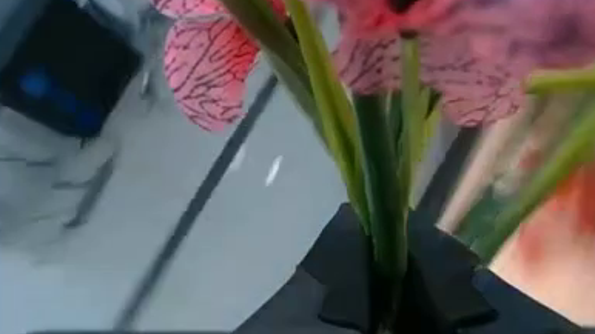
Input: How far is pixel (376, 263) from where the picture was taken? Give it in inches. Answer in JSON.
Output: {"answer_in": 3.5}
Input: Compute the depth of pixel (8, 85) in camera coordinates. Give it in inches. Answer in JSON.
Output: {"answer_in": 64.6}
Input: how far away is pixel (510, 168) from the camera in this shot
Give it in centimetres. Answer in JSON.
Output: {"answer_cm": 40.7}
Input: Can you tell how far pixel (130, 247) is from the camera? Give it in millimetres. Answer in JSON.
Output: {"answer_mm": 1865}
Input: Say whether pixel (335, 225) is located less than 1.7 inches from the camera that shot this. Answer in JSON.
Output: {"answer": false}
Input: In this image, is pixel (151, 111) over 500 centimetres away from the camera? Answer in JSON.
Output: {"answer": false}
